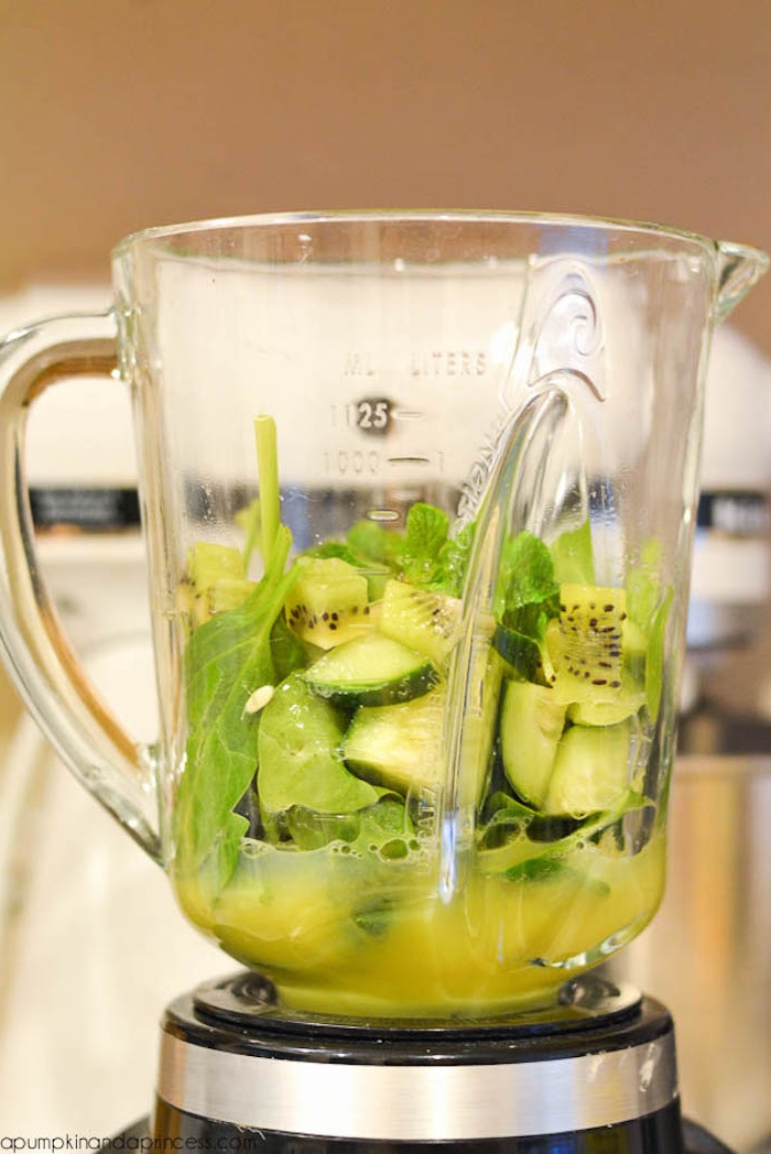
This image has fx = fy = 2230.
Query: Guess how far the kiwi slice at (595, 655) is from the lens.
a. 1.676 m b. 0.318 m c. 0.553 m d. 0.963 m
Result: c
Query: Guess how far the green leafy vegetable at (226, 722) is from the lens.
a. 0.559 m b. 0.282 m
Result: a
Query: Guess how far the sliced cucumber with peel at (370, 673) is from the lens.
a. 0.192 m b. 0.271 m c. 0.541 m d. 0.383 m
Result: c
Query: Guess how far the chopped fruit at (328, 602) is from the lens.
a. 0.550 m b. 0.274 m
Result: a
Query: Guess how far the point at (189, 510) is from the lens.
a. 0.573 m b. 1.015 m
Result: a
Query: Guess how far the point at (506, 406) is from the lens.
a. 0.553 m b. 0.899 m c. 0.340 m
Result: a
